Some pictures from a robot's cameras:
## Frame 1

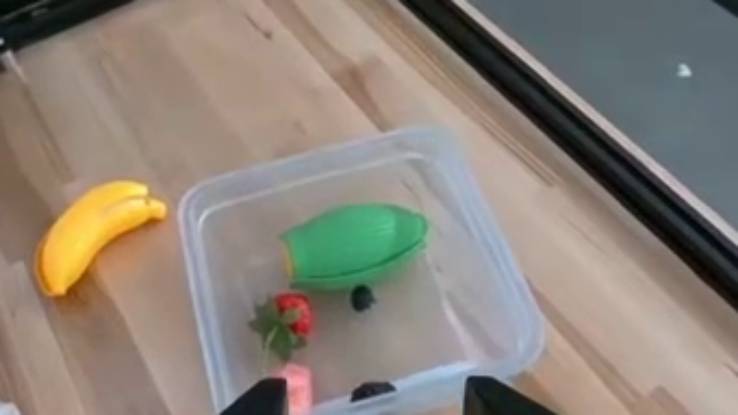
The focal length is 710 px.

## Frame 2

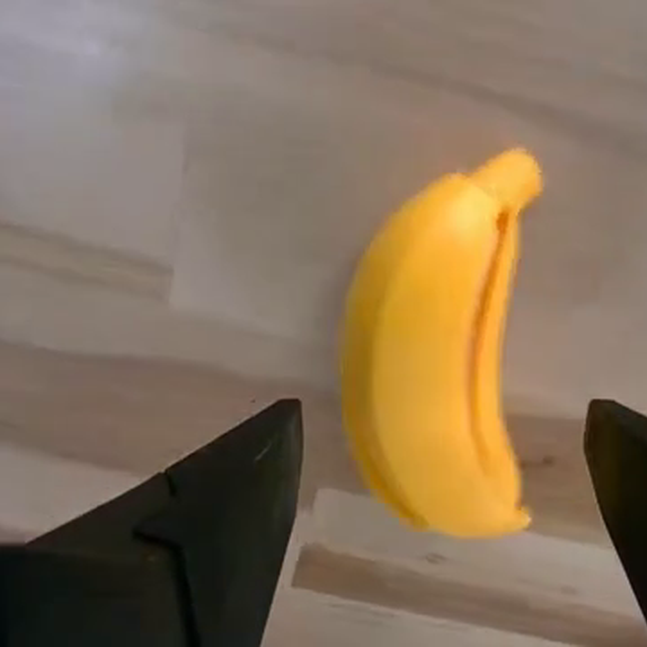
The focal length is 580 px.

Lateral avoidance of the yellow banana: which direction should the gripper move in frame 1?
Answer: right
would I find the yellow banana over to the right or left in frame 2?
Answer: right
